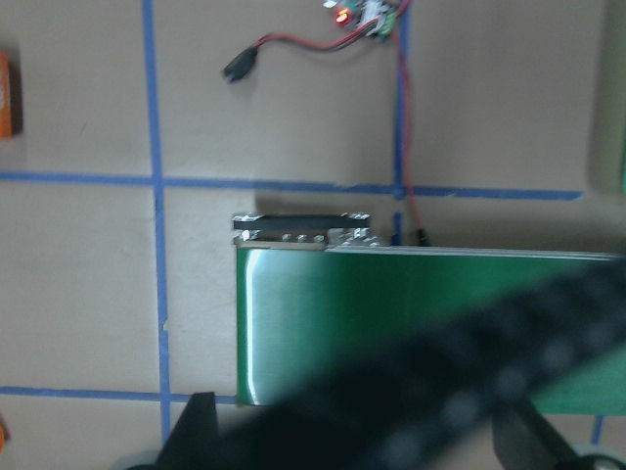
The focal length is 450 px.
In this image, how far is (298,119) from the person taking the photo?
0.442m

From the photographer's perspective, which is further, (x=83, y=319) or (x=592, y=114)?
(x=83, y=319)

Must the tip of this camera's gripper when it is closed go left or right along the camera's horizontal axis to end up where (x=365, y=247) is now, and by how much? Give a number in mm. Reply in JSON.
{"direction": "right", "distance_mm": 31}

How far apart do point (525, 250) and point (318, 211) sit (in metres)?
0.217

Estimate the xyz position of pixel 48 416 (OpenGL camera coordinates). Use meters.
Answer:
(-0.297, -0.200, -0.502)

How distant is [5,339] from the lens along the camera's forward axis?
1.589ft

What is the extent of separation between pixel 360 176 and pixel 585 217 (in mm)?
234

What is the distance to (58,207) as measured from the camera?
457mm

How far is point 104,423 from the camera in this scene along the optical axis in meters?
0.504

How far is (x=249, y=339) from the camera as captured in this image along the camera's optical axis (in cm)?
40.8

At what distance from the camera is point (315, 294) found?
1.314ft

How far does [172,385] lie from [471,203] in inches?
14.62

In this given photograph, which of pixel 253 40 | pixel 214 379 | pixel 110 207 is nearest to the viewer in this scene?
pixel 253 40

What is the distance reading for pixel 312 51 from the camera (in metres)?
0.430

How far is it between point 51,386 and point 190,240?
22.9 cm

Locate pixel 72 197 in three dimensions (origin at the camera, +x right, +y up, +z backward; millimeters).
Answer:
(-244, 40, -455)

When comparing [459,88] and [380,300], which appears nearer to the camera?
[380,300]

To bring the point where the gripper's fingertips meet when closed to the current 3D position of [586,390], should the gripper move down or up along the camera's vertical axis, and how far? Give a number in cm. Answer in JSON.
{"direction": "down", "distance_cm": 8.5}

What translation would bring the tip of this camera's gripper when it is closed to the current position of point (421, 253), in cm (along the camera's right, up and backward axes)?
(7.9, 4.3, -23.4)

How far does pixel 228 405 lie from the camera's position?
501mm

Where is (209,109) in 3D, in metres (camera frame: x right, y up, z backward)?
(-0.103, 0.124, -0.439)

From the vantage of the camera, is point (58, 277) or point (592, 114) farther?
point (58, 277)

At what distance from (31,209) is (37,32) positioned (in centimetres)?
16.9

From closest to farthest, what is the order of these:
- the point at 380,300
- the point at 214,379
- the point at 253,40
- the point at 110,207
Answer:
the point at 380,300 → the point at 253,40 → the point at 110,207 → the point at 214,379

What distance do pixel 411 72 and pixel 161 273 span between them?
0.320 meters

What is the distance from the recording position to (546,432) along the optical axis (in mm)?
115

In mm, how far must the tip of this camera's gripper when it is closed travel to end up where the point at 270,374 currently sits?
268
